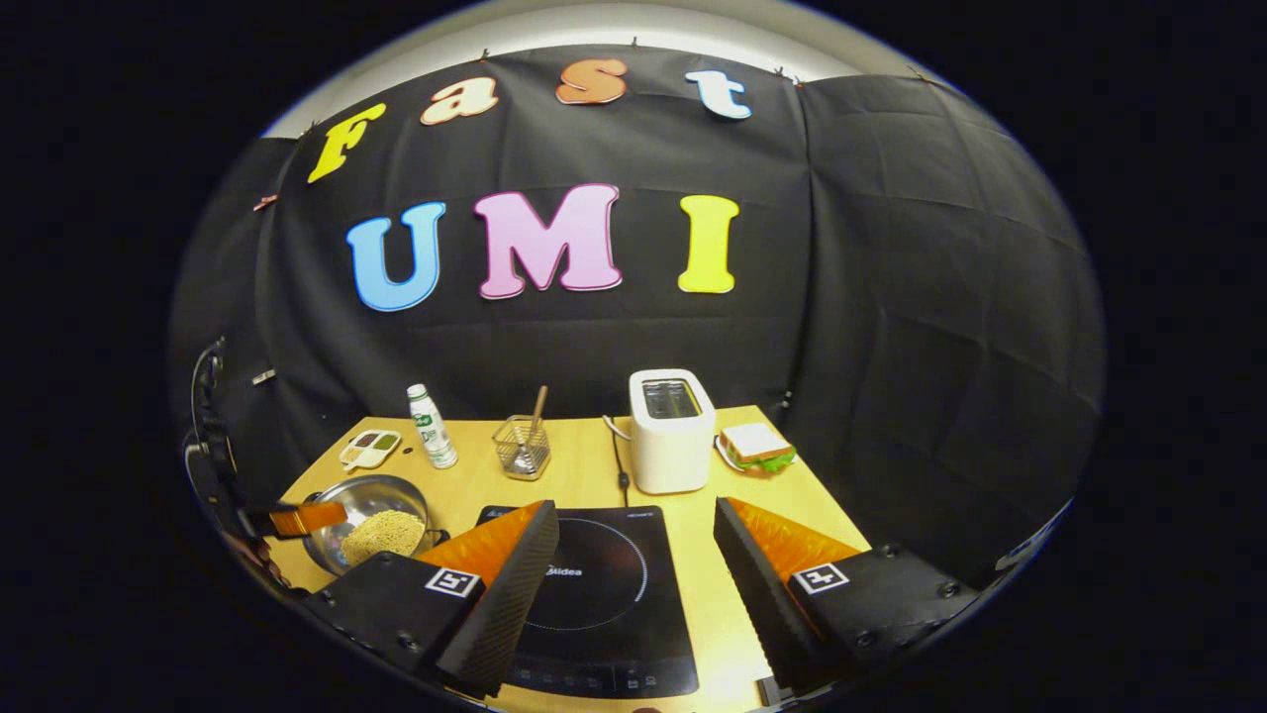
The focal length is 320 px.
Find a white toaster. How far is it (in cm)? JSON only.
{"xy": [670, 407], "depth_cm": 52.7}
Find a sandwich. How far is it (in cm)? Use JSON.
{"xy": [754, 447], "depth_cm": 53.1}
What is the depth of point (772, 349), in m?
1.029
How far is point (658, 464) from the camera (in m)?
0.469
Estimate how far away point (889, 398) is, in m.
0.689
